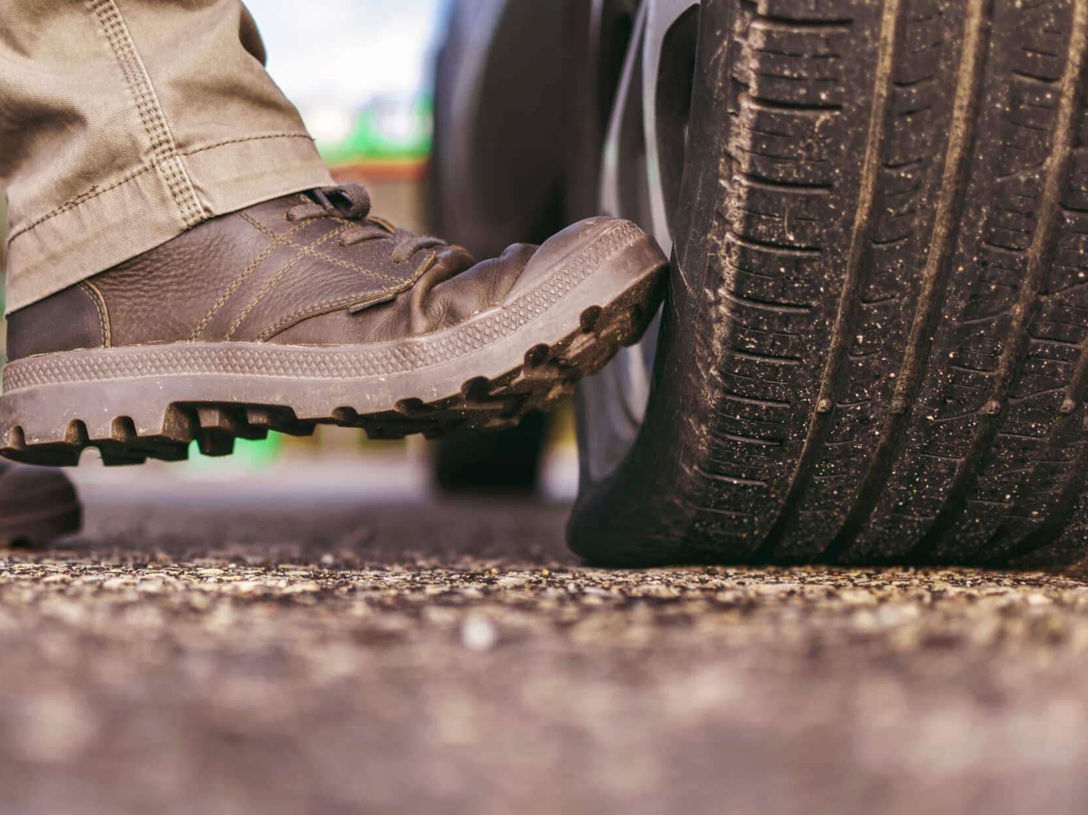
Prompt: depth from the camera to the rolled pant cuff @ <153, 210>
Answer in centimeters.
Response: 81 cm

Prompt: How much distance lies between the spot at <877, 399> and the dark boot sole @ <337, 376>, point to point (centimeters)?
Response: 23 cm

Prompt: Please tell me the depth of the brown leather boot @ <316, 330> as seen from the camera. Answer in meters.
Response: 0.79 m

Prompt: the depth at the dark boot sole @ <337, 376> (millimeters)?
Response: 778 mm

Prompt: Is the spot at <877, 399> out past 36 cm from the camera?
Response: Yes

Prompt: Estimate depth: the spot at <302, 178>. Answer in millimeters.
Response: 832 mm

